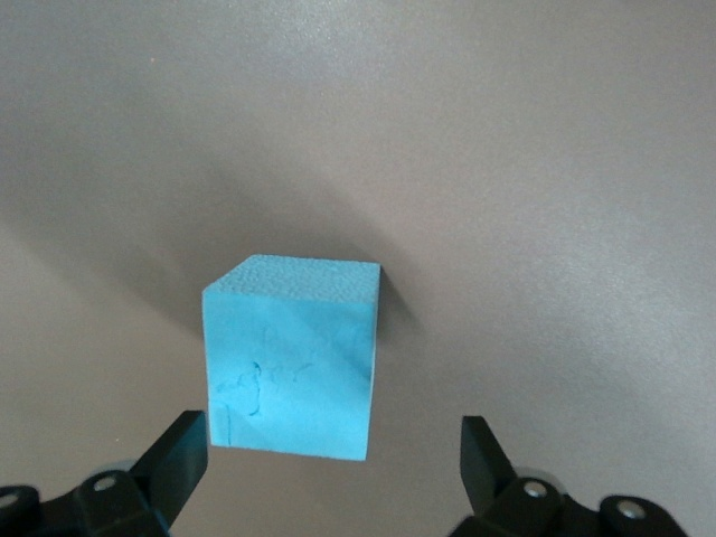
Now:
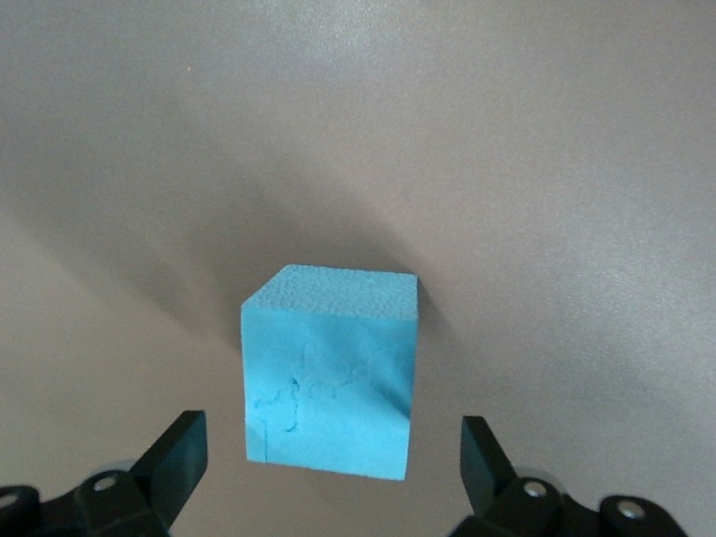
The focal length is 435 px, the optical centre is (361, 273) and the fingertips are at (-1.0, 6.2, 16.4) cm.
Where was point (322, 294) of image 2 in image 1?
[284, 281]
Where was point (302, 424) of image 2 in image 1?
[264, 407]
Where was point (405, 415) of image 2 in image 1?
[364, 397]
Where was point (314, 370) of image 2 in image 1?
[275, 353]
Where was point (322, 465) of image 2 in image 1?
[285, 448]
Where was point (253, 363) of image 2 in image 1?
[215, 348]
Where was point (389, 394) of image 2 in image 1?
[348, 376]
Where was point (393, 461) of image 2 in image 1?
[353, 442]
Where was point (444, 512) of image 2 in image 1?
[412, 497]
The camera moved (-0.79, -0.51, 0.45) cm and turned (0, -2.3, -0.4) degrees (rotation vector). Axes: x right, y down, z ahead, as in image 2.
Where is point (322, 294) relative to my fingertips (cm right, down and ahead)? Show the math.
Match in image 1: (284, 281)
Lens distortion: small
With the camera's turn undone = (284, 281) rotated by (0, 2.3, 0.4) degrees = (302, 280)
Parallax in x = 302 - 322 = -20 px
Pixels from centre = 302 - 361 = -59 px
Depth = (focal length * move right - pixels from centre * move ahead) / parallax = (435 * (-0.79) - (-59) * 0.45) / (-20) = (-343.65 - (-26.55)) / (-20) = -317.1 / (-20) = 15.9 cm
Right of the camera = (x - centre x) * depth / focal length = (322 - 361) * 15.9 / 435 = -1.4 cm
Down from the camera = (y - centre y) * depth / focal length = (294 - 273) * 15.9 / 435 = 0.8 cm
Offset = (right, down, depth) - fingertips = (-1.4, 0.8, 15.9) - (-1.0, 6.2, 16.4) = (-0.4, -5.4, -0.5) cm
Is that point where the fingertips would close? no
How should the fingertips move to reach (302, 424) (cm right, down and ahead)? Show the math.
Match in image 1: (264, 407)
Lens distortion: small
With the camera's turn undone = (264, 407) rotated by (0, 2.3, 0.4) degrees = (281, 405)
Parallax in x = 281 - 302 = -21 px
Pixels from centre = 281 - 361 = -80 px
Depth = (focal length * move right - pixels from centre * move ahead) / parallax = (435 * (-0.79) - (-80) * 0.45) / (-21) = (-343.65 - (-36)) / (-21) = -307.65 / (-21) = 14.6 cm
Right of the camera = (x - centre x) * depth / focal length = (302 - 361) * 14.6 / 435 = -2.0 cm
Down from the camera = (y - centre y) * depth / focal length = (424 - 273) * 14.6 / 435 = 5.1 cm
Offset = (right, down, depth) - fingertips = (-2.0, 5.1, 14.6) - (-1.0, 6.2, 16.4) = (-1.0, -1.1, -1.8) cm
Is that point where the fingertips would close? maybe
